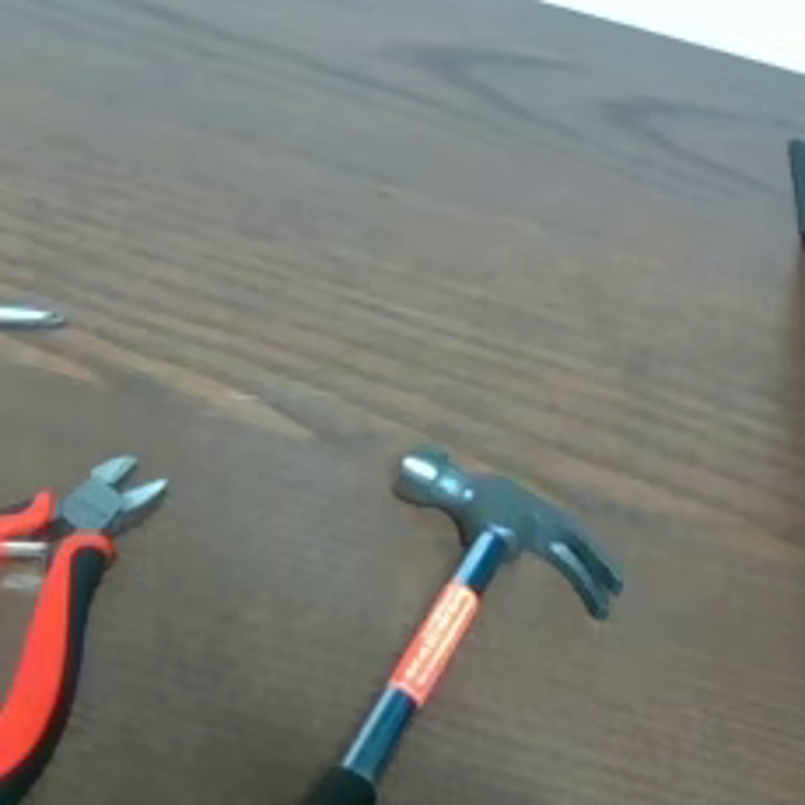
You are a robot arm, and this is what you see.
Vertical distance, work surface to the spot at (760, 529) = 0.0 cm.
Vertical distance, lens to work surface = 22.8 cm.
